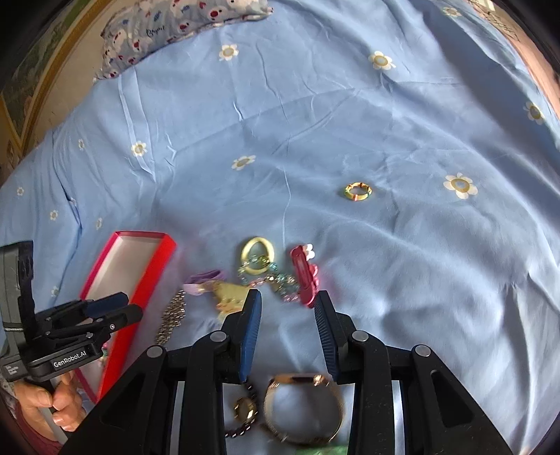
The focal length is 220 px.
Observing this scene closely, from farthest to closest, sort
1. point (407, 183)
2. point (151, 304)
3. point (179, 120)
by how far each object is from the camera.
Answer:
point (179, 120)
point (151, 304)
point (407, 183)

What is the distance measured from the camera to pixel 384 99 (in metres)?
0.291

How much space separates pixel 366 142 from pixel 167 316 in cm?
36.3

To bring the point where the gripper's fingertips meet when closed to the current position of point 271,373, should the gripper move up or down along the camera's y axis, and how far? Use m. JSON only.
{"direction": "down", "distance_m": 0.069}

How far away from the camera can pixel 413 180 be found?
0.214 meters

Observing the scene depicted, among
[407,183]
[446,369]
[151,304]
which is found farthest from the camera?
[151,304]

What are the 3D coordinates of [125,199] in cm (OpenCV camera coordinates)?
(-45.6, -11.4, 48.7)

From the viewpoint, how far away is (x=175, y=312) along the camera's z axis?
22.1cm

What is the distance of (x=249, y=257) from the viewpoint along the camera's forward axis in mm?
224

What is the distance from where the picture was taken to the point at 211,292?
0.220 metres

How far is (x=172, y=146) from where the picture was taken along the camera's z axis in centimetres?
43.7

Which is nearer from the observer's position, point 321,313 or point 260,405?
point 321,313

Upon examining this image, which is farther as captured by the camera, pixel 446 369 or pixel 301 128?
pixel 301 128

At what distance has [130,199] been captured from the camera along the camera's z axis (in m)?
0.481

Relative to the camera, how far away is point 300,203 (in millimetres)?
241

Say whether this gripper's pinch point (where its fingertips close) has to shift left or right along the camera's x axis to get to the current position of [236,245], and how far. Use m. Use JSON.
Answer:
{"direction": "left", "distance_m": 0.056}

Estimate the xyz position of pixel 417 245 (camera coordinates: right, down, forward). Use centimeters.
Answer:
(11.2, 0.5, 15.8)

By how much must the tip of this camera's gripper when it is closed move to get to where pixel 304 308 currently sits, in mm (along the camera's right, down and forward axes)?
(16, 22, 44)

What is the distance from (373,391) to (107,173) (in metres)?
0.757

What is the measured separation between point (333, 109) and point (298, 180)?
173 mm

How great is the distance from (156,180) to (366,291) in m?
0.532

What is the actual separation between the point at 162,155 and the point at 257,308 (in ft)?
1.669

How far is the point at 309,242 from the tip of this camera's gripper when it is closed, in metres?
0.081

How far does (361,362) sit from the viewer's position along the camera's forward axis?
0.225 ft

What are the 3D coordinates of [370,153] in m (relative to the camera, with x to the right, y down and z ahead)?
(0.120, -0.121, 0.268)

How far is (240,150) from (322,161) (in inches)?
7.05

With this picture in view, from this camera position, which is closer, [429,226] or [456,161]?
[429,226]
